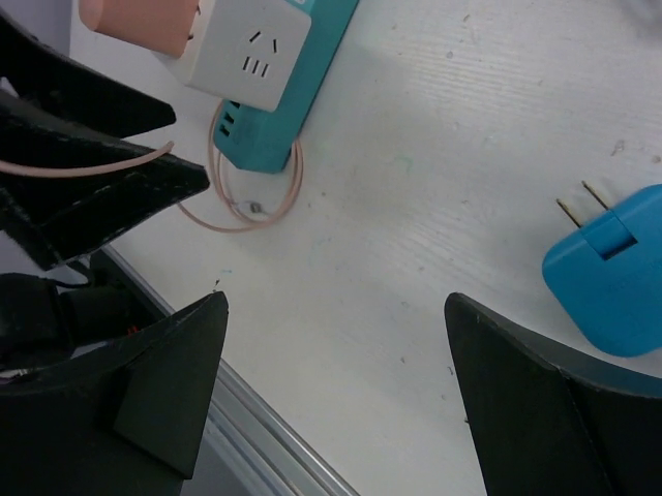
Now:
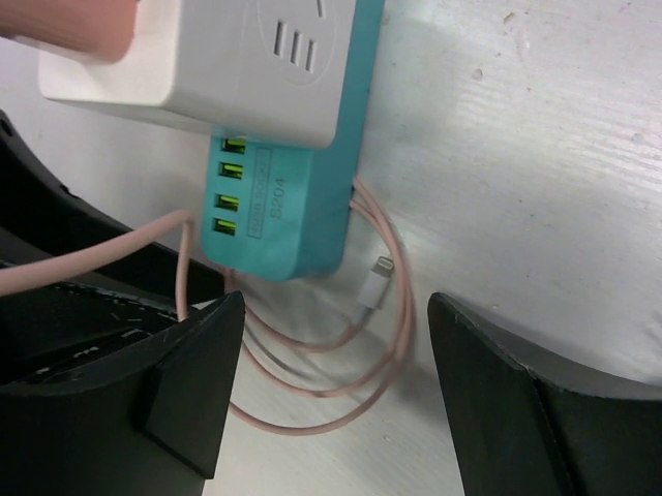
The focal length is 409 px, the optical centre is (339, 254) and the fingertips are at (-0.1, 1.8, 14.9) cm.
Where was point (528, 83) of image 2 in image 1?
[478, 56]
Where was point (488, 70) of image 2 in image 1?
[456, 51]
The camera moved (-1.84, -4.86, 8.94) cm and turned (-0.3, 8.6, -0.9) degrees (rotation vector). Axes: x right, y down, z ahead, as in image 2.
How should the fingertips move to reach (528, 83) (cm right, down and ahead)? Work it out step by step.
Same point in image 1: (478, 56)
Lens distortion: small
With the camera's turn undone = (478, 56) rotated by (0.3, -8.6, 0.9) degrees = (416, 63)
Parallax in x = 416 - 528 = -112 px
Pixels from centre = 416 - 339 = 77 px
Depth = (focal length * move right - pixels from centre * move ahead) / parallax = (409 * (-1.84) - 77 * 8.94) / (-112) = (-752.56 - 688.38) / (-112) = -1440.94 / (-112) = 12.9 cm
Right of the camera = (x - centre x) * depth / focal length = (528 - 339) * 12.9 / 409 = 6.0 cm
Down from the camera = (y - centre y) * depth / focal length = (83 - 254) * 12.9 / 409 = -5.4 cm
From the fingertips = (right, down, depth) - fingertips = (6.0, -5.4, 12.9) - (-0.1, 1.8, 14.9) = (6.1, -7.2, -2.0) cm
Between the fingers? no
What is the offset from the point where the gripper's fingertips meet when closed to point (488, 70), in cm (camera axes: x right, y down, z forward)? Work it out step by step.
Same point in image 1: (456, 51)
Lens distortion: small
With the camera's turn undone = (456, 51) rotated by (0.3, -8.6, 0.9) degrees = (395, 56)
Parallax in x = 395 - 488 = -93 px
Pixels from centre = 395 - 339 = 56 px
Depth = (focal length * move right - pixels from centre * move ahead) / parallax = (409 * (-1.84) - 56 * 8.94) / (-93) = (-752.56 - 500.64) / (-93) = -1253.2 / (-93) = 13.5 cm
Right of the camera = (x - centre x) * depth / focal length = (488 - 339) * 13.5 / 409 = 4.9 cm
Down from the camera = (y - centre y) * depth / focal length = (70 - 254) * 13.5 / 409 = -6.1 cm
From the fingertips = (right, down, depth) - fingertips = (4.9, -6.1, 13.5) - (-0.1, 1.8, 14.9) = (5.0, -7.9, -1.4) cm
Between the fingers? no
